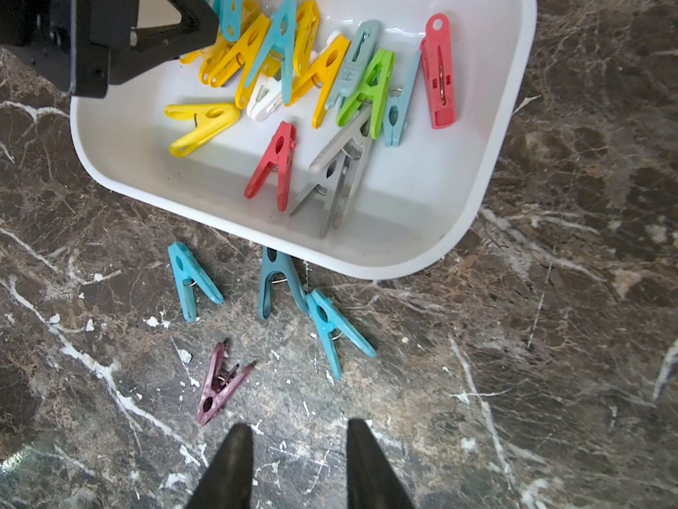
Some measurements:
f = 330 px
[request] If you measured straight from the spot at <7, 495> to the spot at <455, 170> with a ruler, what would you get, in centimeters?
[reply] about 45.4cm
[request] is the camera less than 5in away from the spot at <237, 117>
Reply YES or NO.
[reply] NO
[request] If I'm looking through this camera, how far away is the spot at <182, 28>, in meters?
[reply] about 0.179m
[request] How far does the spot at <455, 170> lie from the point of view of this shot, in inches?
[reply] about 8.2in
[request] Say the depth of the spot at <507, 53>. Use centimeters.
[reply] about 16.5cm
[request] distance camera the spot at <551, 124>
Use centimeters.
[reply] about 21.5cm
